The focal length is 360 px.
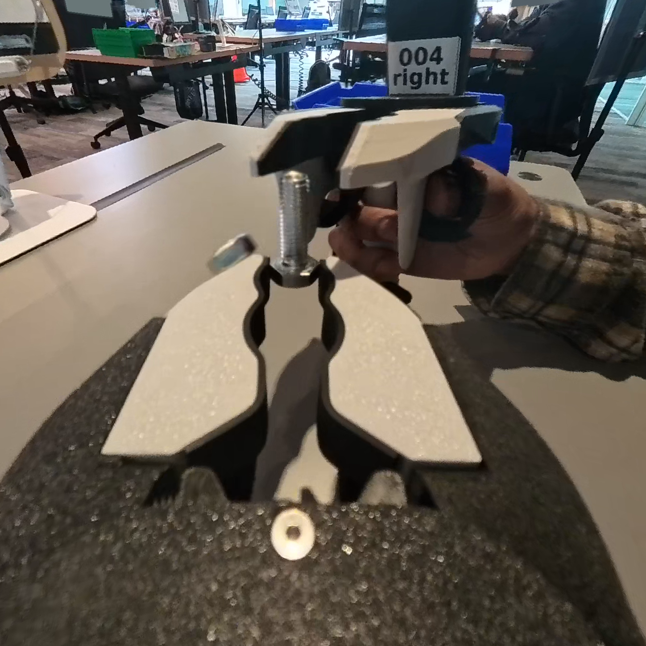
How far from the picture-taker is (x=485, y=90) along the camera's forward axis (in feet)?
5.22

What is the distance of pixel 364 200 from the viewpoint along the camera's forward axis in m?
0.19

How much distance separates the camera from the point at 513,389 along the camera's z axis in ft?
0.86

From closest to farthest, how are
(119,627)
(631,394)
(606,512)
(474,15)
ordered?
(119,627) < (474,15) < (606,512) < (631,394)

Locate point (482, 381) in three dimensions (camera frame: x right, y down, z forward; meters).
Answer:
(0.034, 0.012, 0.083)

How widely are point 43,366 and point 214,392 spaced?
0.24 metres

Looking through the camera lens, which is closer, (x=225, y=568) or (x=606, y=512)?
(x=225, y=568)

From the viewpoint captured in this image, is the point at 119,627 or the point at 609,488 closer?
the point at 119,627

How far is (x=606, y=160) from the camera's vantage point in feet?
9.84

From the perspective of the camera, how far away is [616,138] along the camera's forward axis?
352.6cm

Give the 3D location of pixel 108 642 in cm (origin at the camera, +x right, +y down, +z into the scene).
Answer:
(-2.4, 3.5, 4.2)

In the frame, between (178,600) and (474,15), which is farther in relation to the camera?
(474,15)

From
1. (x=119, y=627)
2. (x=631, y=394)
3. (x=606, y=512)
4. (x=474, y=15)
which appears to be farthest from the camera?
(x=631, y=394)

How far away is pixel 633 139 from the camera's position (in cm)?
352.4

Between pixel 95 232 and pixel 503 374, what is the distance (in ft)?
1.38

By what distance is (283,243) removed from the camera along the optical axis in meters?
0.12

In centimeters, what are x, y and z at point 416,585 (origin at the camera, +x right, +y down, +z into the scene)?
(1.1, 3.2, 5.0)

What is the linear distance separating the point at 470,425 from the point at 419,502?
0.02 m

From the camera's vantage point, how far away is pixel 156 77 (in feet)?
6.50

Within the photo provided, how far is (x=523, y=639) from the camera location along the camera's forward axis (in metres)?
0.05

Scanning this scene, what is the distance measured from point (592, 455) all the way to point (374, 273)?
16.4 cm

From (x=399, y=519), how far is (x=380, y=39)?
1971 millimetres

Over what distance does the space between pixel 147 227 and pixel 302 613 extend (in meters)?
0.43
